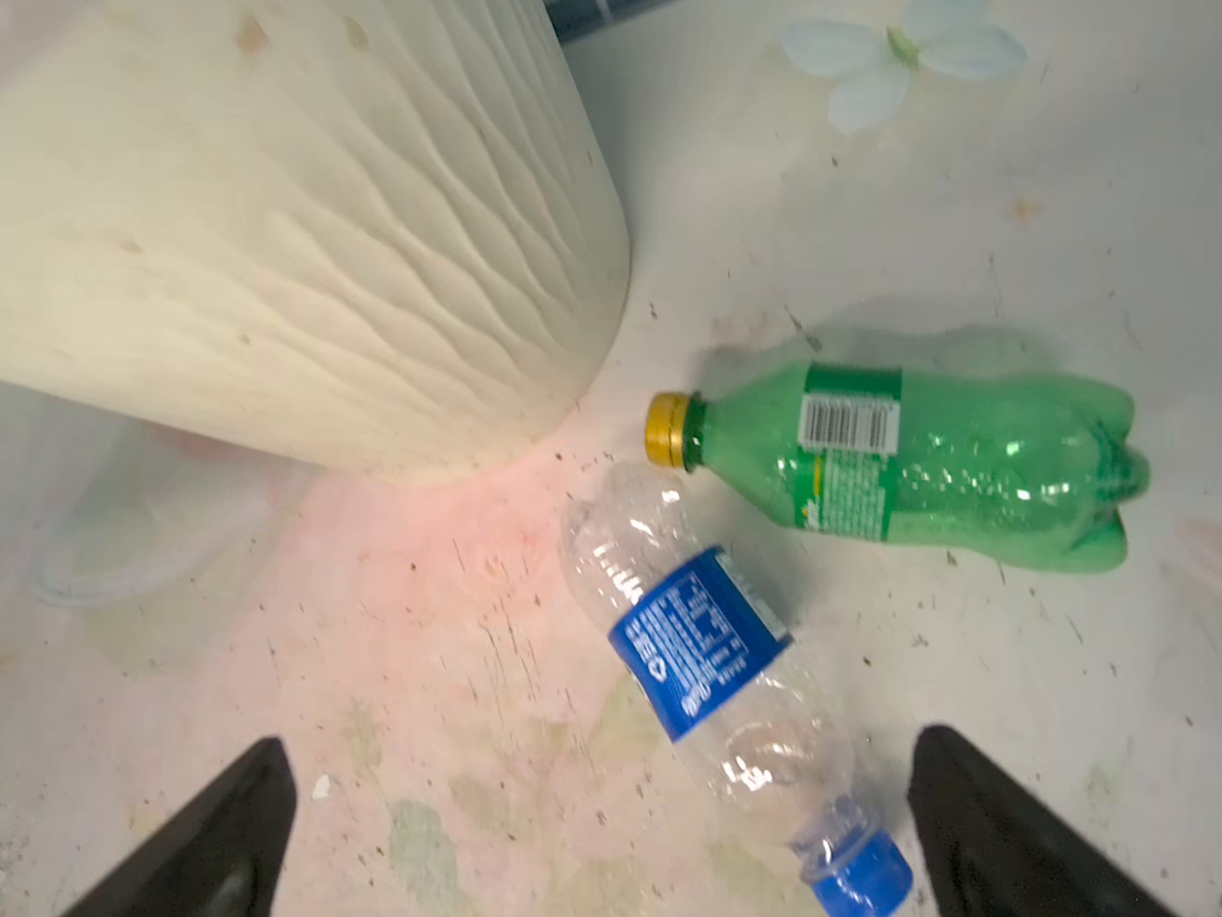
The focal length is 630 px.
How wide is the blue label located at (700, 637), so I know how far to open the claw? [cm] Format: JSON
=> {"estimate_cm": 4.7}
closer to camera: the blue label located at (700, 637) or the yellow cap located at (669, 405)? Format: JSON
=> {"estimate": "blue label"}
how far away is the green bottle located at (997, 466) from the camera in this shot
[cm] Format: JSON
=> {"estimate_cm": 19.7}
